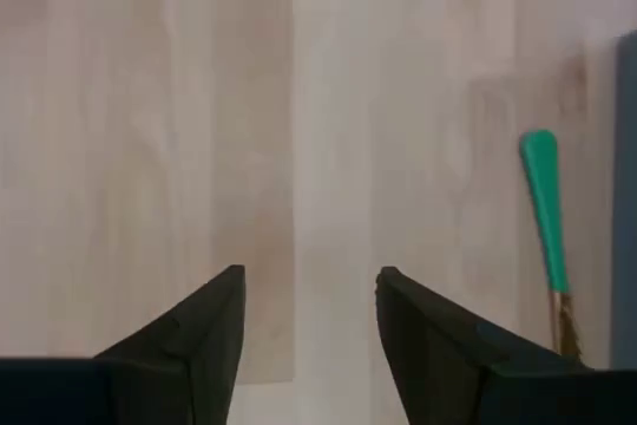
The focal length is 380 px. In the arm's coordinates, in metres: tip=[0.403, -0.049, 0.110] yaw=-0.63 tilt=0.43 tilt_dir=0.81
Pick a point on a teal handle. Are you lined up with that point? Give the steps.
Teal handle: at (539, 141)
Spot straight below the gripper: (283, 258)
Gap right in the picture: about 0.161 m
Gap up in the picture: about 0.073 m
Picture right, in the arm's axes = (cos(yaw), sin(yaw)) = (cos(-0.63), sin(-0.63)) = (0.808, -0.589)
Picture up, in the arm's axes = (-sin(yaw), cos(yaw)) = (0.589, 0.808)
Move = gap right * picture right + gap up * picture up = 0.161 * (0.808, -0.589) + 0.073 * (0.589, 0.808) = (0.173, -0.036) m
New position = tip + move = (0.403, -0.049) + (0.173, -0.036) = (0.576, -0.085) m
Length of the move = sqrt(0.173^2 + (-0.036)^2) = 0.177 m
Lined up (within 0.02 m)? 0.177 >= 0.02, so no
